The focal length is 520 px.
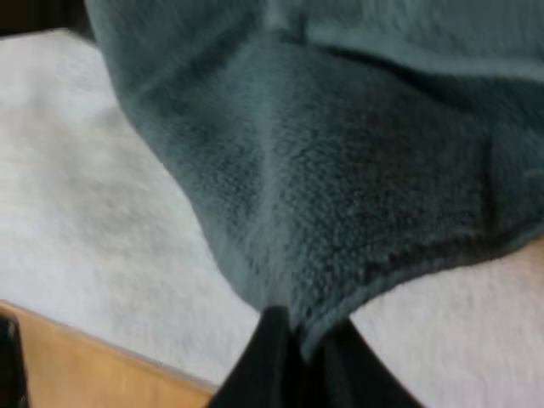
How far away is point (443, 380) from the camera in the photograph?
22.9 cm

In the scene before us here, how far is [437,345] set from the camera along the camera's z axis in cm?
22.7

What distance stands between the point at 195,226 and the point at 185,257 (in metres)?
0.023

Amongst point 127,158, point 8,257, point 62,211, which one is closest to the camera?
point 127,158

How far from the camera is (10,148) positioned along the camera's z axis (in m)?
0.395

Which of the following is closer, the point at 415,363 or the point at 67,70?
the point at 415,363

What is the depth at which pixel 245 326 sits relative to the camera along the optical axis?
0.957ft

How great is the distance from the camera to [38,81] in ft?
1.164

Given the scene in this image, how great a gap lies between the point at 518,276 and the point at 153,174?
20.4cm

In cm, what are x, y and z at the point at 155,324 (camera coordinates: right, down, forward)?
(-7.9, 7.3, 33.8)

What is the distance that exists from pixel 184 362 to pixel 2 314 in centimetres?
21.9

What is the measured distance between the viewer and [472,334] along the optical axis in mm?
217

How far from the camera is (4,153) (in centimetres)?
40.2

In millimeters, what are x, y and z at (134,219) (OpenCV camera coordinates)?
(-91, 5, 328)

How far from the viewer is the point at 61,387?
42.1 cm

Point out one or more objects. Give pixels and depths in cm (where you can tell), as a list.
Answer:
- wooden table (85,357): 39.2 cm
- white mat (101,196): 34.3 cm
- dark grey-green towel (358,187)

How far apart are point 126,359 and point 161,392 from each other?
0.037m

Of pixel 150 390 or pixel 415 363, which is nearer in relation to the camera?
pixel 415 363
